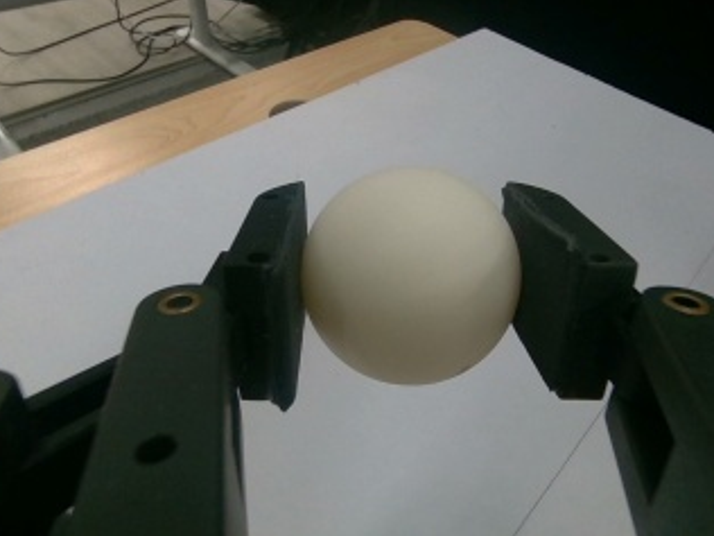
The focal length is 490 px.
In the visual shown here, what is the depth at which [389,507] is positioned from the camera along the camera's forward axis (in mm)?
196

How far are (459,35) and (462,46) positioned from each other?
3.438ft

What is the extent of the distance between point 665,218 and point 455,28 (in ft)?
4.184

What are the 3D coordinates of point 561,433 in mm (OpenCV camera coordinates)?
(95, 76, 223)

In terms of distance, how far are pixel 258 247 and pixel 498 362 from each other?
0.190 m

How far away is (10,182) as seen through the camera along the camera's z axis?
0.349m

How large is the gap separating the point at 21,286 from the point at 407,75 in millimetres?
345

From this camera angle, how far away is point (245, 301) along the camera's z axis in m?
0.083

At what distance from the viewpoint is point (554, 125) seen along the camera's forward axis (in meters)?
0.409

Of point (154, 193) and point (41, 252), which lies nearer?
point (41, 252)

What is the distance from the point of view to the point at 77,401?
0.242 feet

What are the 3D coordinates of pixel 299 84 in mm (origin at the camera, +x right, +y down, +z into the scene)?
(-54, -174, 467)

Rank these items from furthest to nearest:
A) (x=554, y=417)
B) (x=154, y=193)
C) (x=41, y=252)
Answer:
1. (x=154, y=193)
2. (x=41, y=252)
3. (x=554, y=417)

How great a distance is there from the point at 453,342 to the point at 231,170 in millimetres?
277

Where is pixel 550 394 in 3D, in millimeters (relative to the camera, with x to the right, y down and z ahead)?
(95, 62, 236)

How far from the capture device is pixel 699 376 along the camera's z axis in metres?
0.060

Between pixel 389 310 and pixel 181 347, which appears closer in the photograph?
pixel 181 347

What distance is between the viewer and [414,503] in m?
0.198

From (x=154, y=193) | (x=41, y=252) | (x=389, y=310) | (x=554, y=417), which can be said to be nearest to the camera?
(x=389, y=310)

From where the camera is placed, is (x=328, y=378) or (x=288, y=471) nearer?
(x=288, y=471)

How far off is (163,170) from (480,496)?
27.6 cm

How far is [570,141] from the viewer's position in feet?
1.296

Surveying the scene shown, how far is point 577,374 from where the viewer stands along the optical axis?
87 mm
